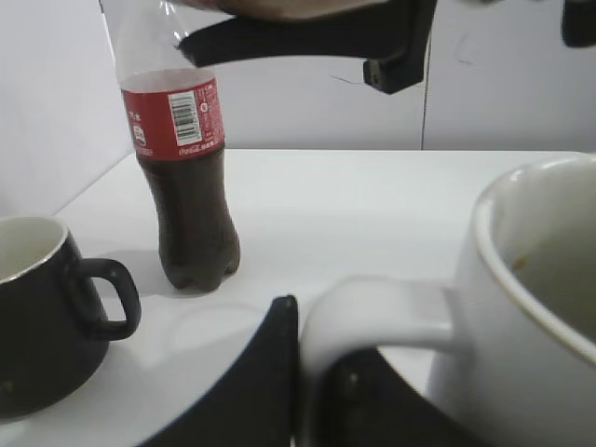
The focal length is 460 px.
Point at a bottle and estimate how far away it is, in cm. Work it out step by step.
Location: (170, 97)
Endpoints: (137, 153), (222, 133)
Apparent size = sqrt((222 - 137)^2 + (153 - 133)^2) = 87 px
Real size: about 5.7 cm
Distance from the camera = focal length * real size / apparent size = 460 * 5.7 / 87 = 30.1 cm
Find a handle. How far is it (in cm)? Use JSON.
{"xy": [110, 270], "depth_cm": 26.1}
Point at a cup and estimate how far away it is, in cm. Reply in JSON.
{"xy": [57, 331], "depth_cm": 25.7}
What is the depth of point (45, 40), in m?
0.46
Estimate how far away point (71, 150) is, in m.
0.51
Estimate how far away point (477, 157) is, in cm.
55.0
